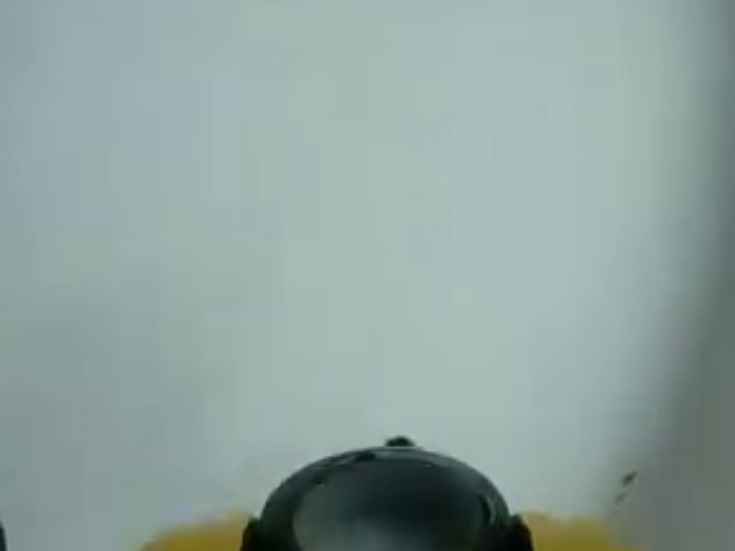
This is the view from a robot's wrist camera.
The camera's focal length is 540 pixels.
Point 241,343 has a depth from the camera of 73.1 cm.
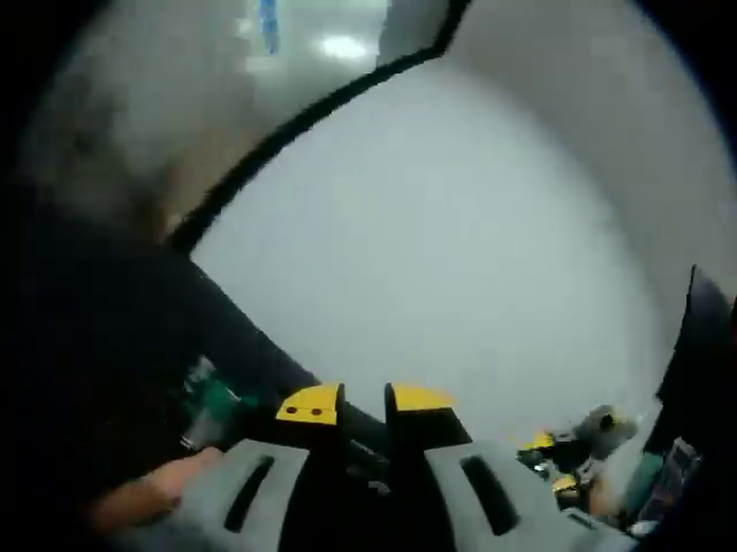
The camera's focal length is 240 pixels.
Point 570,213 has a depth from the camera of 84.3 cm.
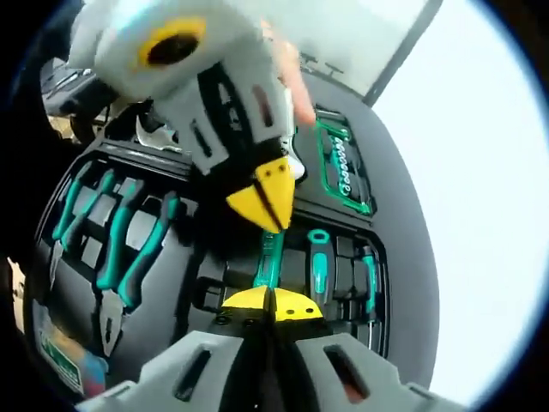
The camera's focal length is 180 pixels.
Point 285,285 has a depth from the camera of 13.1 cm.
